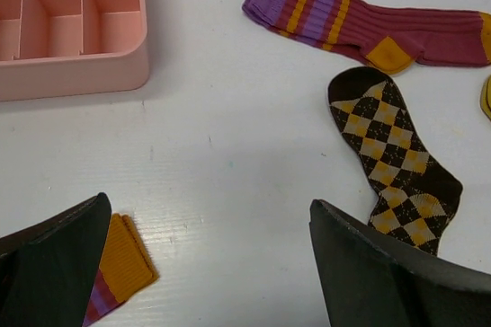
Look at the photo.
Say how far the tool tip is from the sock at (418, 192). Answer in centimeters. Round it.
About 31 cm.
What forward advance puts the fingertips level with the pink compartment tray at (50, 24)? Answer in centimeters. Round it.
About 30 cm.
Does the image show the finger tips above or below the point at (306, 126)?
Below.
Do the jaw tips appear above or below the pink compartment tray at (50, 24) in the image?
Below.
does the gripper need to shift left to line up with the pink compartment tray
Yes.
